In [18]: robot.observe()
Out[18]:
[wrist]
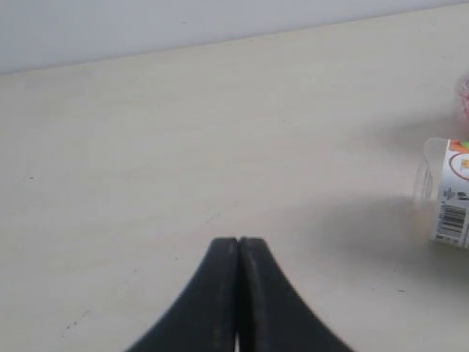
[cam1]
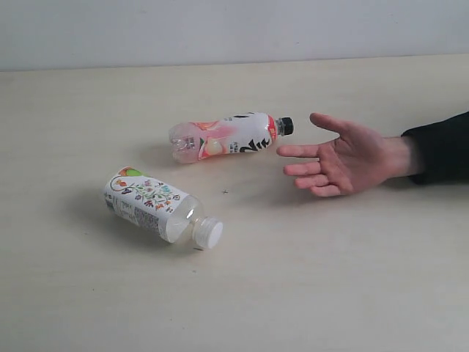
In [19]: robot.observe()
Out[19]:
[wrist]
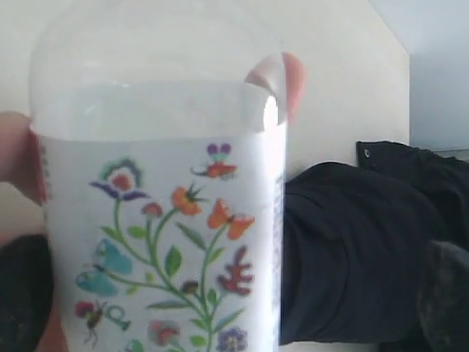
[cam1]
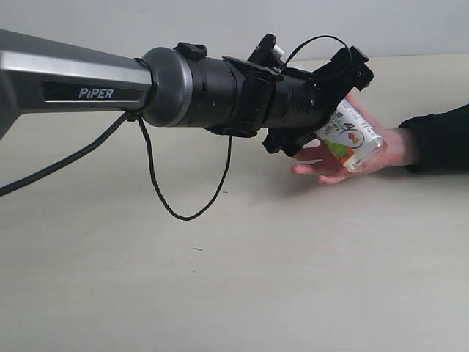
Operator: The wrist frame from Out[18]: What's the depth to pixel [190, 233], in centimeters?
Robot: I'd estimate 37.5 centimetres.
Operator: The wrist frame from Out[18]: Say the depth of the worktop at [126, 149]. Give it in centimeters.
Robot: Roughly 47.8 centimetres from the viewpoint.
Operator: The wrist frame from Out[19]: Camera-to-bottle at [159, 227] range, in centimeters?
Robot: Looks like 9.8 centimetres.
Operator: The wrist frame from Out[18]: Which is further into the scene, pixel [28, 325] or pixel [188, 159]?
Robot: Pixel [188, 159] is further.
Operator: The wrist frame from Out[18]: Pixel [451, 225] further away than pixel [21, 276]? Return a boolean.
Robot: false
